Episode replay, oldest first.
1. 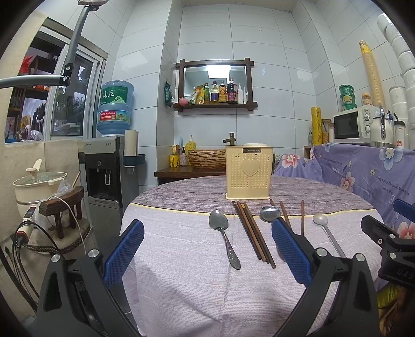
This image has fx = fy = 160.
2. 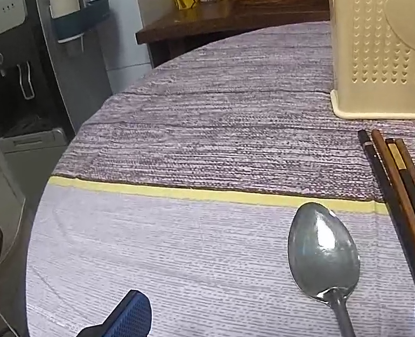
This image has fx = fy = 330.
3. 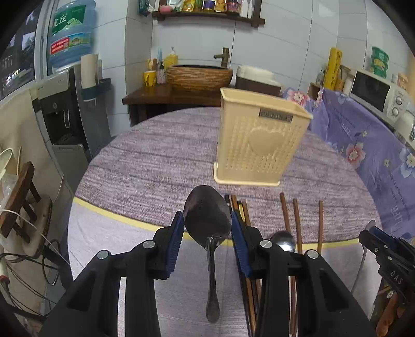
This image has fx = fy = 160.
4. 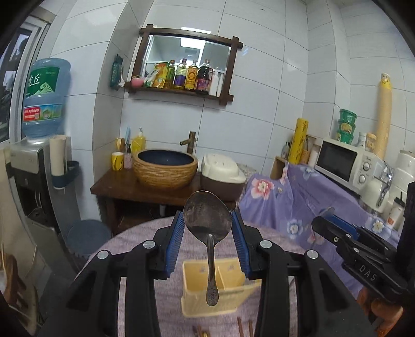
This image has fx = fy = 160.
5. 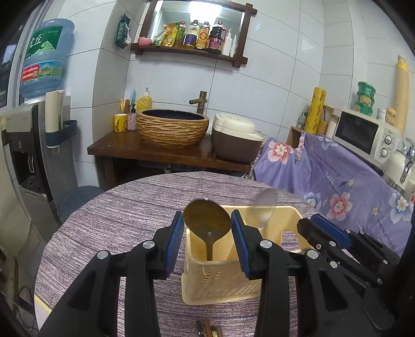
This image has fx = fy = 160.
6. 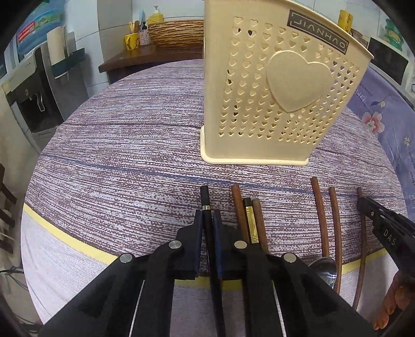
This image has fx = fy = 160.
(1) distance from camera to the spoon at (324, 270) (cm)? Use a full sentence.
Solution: The distance between the lens and the spoon at (324, 270) is 7.9 cm.
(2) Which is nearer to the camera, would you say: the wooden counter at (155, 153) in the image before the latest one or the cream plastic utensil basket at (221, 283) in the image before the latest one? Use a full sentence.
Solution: Of the wooden counter at (155, 153) in the image before the latest one and the cream plastic utensil basket at (221, 283) in the image before the latest one, the one in front from the camera's view is the cream plastic utensil basket.
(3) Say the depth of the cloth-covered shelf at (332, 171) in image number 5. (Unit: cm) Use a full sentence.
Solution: The distance from the camera to the cloth-covered shelf at (332, 171) in image number 5 comes out to 70.6 cm.
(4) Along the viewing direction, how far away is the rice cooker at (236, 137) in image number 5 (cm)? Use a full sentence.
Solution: From where the picture was taken, the rice cooker at (236, 137) in image number 5 is about 62.9 cm away.
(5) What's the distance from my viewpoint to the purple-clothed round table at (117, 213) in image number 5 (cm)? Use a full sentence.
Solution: The camera sees the purple-clothed round table at (117, 213) in image number 5 at a depth of 31.4 cm.
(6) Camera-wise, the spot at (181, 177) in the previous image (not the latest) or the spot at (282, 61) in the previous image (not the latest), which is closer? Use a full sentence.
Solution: Comparing the spot at (181, 177) in the previous image (not the latest) with the spot at (282, 61) in the previous image (not the latest), the nearer to the camera is the spot at (181, 177) in the previous image (not the latest).
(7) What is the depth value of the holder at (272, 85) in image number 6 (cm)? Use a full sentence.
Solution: Along the camera's viewing axis, the holder at (272, 85) in image number 6 is 9.1 cm out.
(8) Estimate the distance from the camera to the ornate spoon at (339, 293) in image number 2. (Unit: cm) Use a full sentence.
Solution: The ornate spoon at (339, 293) in image number 2 lies at roughly 14.4 cm from the camera.
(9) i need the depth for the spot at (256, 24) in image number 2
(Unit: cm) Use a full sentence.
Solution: Measured from the camera, the spot at (256, 24) in image number 2 is 77.0 cm away.
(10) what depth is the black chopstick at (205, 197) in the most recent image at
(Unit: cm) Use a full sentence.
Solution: Looking through the camera, the black chopstick at (205, 197) in the most recent image is about 13.6 cm away.
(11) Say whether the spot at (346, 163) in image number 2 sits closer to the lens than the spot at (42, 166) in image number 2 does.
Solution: Yes
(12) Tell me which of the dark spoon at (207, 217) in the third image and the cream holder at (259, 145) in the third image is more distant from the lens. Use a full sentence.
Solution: Comparing the cream holder at (259, 145) in the third image and the dark spoon at (207, 217) in the third image, the more distant object is the cream holder.
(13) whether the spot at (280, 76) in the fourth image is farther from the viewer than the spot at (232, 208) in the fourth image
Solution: Yes
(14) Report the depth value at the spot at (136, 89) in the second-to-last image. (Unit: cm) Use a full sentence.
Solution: Measured from the camera, the spot at (136, 89) in the second-to-last image is 89.4 cm away.
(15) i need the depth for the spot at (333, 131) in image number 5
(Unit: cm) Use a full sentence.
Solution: The spot at (333, 131) in image number 5 appears at a camera distance of 79.6 cm.
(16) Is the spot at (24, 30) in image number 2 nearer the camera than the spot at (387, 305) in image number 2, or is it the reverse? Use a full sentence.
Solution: Of the spot at (24, 30) in image number 2 and the spot at (387, 305) in image number 2, the shallower in depth is the spot at (387, 305) in image number 2.
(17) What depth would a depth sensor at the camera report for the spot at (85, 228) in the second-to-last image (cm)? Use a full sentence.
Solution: The distance from the camera to the spot at (85, 228) in the second-to-last image comes out to 24.5 cm.
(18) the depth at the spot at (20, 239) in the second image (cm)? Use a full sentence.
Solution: From the lens, the spot at (20, 239) in the second image is about 99.9 cm away.
